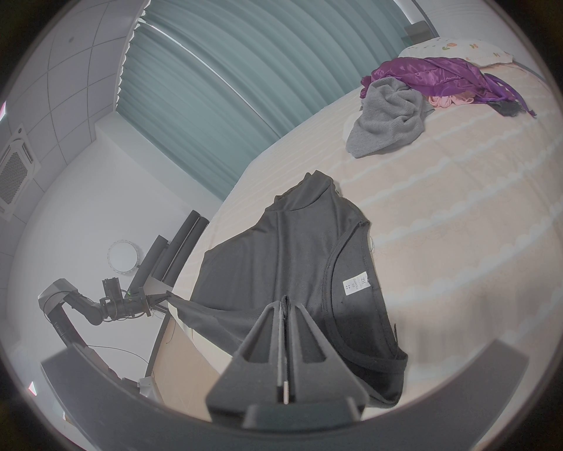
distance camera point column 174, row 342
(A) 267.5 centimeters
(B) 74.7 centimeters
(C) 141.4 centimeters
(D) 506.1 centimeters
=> (C) 141.4 centimeters
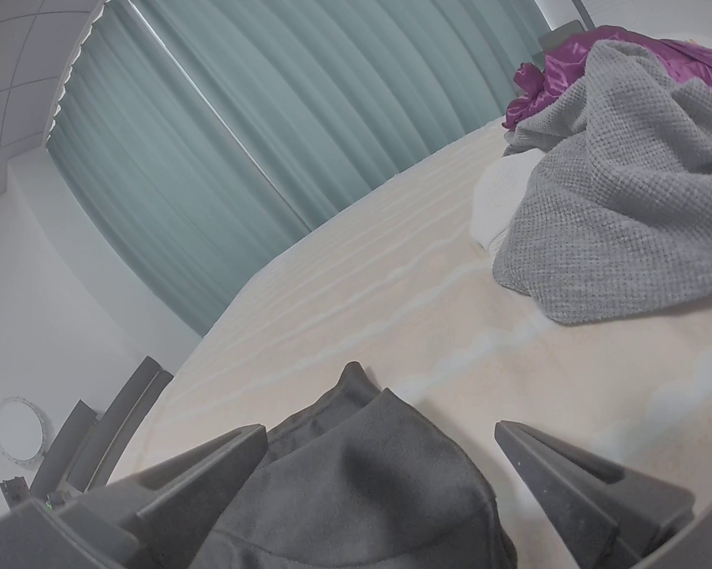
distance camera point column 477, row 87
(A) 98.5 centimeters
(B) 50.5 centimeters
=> (A) 98.5 centimeters
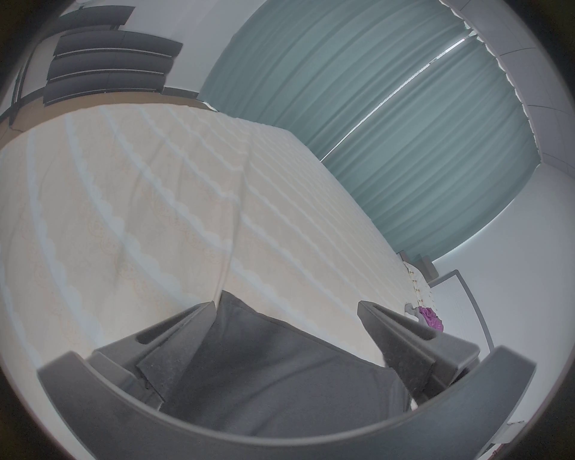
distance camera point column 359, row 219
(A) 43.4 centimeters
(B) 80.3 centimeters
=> (B) 80.3 centimeters
